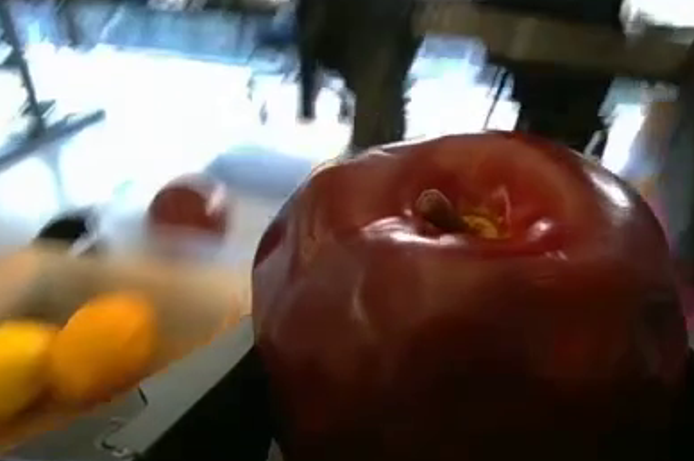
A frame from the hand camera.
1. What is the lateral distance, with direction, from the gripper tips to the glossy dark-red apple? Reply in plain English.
The sideways correction needed to align the end effector with the glossy dark-red apple is 3 millimeters left.
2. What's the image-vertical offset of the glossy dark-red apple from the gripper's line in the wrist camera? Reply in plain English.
In end-effector coordinates, the vertical delta from the gripper's pointing axis to the glossy dark-red apple is 17 millimeters up.
